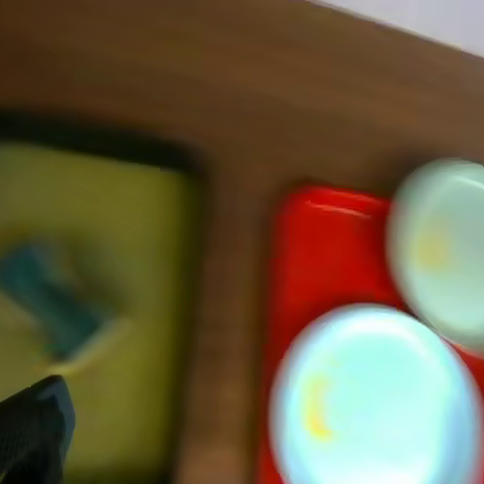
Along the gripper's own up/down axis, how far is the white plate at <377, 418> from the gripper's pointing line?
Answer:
Down: 22.7 cm
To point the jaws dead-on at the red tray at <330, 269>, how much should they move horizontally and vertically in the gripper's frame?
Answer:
Right: 3.6 cm, down: 12.7 cm
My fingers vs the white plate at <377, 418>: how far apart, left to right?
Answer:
Right: 7.4 cm
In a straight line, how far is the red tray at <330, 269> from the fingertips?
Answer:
Around 31.0 cm
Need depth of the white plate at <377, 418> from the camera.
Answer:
Around 37.3 cm
